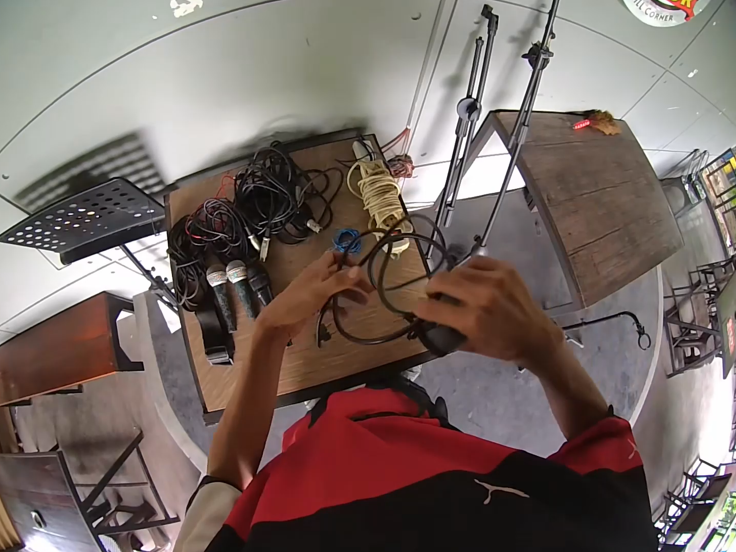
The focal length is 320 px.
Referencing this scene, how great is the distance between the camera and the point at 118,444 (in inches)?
48.30

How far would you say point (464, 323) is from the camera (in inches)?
9.85

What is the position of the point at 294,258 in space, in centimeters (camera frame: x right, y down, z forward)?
(-16.9, -4.2, 71.2)

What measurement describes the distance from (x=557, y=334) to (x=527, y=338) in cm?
4.2

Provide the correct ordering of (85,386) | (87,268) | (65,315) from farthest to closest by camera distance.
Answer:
1. (85,386)
2. (65,315)
3. (87,268)

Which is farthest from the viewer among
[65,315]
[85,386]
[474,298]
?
[85,386]

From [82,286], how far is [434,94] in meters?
1.676

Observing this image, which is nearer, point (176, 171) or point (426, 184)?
point (176, 171)

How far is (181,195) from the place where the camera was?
717 mm

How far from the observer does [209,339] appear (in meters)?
0.633

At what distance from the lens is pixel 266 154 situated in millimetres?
720

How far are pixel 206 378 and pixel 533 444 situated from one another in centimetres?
170.7

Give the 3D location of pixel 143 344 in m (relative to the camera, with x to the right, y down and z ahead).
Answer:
(-1.114, 0.329, 1.247)

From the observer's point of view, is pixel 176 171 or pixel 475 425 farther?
pixel 475 425

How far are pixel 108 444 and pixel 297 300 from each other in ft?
6.627

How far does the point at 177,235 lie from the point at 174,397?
94.8 cm

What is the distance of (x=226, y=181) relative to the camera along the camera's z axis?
0.710 meters

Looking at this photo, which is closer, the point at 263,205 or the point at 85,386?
the point at 263,205

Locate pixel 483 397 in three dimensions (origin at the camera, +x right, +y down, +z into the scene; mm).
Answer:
(565, 581, 1368)

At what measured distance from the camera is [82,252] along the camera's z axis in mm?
690

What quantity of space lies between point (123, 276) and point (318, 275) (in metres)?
1.414

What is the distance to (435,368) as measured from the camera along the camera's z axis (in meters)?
1.402

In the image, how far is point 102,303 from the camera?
3.497 feet
